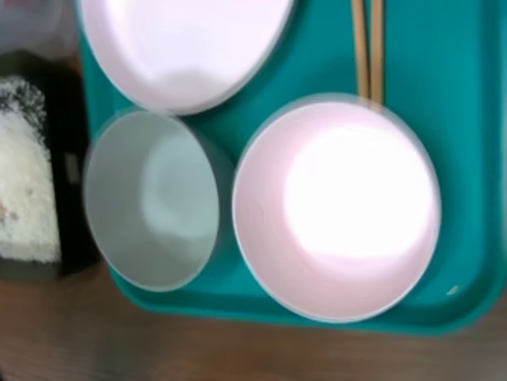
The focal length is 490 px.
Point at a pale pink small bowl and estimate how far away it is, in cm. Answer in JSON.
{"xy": [336, 187], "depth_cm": 30.1}
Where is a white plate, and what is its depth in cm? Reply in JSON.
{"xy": [181, 35], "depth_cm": 34.6}
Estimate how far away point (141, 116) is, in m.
0.330
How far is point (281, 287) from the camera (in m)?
0.296
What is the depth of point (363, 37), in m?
0.283
